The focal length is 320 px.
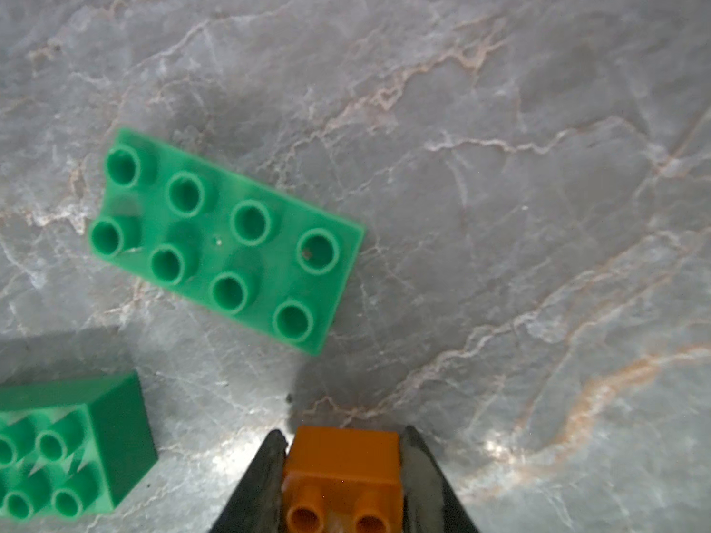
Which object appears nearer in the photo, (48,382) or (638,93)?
(638,93)

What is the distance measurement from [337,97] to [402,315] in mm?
60

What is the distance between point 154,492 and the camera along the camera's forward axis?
111 millimetres

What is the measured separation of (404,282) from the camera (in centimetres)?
9.3

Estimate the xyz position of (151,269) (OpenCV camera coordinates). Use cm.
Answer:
(-4.9, 0.1, 7.5)

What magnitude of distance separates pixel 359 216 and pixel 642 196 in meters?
0.073

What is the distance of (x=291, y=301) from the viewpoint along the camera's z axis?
73 millimetres

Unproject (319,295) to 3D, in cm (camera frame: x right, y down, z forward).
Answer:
(-0.9, 0.6, 7.5)

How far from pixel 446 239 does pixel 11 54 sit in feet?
0.465

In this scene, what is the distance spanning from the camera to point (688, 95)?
3.18 inches

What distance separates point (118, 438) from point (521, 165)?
0.137 m

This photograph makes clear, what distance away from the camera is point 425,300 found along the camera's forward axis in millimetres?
93

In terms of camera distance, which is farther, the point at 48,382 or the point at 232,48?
the point at 48,382

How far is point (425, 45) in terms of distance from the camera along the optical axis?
0.083 m

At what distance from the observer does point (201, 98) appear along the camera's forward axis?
0.295 feet

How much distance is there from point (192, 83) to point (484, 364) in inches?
4.48

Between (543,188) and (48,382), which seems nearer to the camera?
(543,188)

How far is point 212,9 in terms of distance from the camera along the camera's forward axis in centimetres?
8.6

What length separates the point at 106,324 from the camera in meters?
0.103

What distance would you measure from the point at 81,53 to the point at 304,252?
92mm

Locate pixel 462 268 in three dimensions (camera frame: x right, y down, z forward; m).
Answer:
(0.030, 0.001, 0.091)
